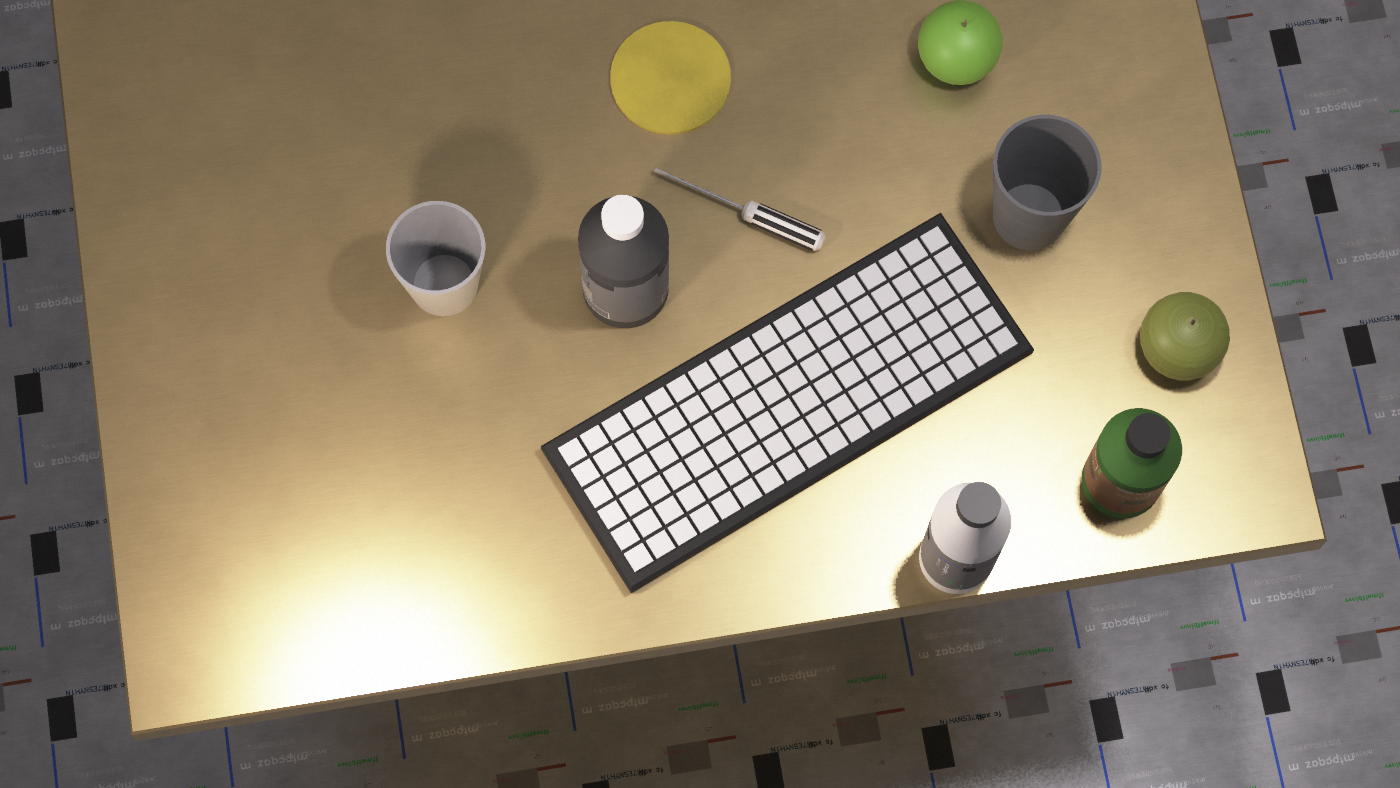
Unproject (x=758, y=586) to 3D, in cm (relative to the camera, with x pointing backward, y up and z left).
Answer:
(-206.4, -14.3, -4.3)

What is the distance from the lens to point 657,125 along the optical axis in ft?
7.11

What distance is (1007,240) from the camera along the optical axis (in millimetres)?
2140

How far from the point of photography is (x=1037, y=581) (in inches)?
81.42

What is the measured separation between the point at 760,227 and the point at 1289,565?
0.90 meters

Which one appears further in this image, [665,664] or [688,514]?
[665,664]

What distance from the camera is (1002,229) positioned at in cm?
212.6

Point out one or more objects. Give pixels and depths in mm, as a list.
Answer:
- screwdriver [769,219]: 2132 mm
- coaster [670,77]: 2179 mm

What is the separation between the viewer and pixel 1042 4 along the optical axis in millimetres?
2205

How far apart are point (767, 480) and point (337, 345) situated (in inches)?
13.56

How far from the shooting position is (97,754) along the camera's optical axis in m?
2.72

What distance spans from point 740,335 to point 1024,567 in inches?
10.85

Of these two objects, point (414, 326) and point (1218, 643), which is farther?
point (1218, 643)

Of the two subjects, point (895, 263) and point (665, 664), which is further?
point (665, 664)

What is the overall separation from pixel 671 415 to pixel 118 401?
419 mm

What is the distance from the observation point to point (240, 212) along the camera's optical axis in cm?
214.6

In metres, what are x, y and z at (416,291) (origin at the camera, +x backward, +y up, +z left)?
(-2.042, 0.075, 0.208)

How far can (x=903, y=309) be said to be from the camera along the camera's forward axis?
211.1cm
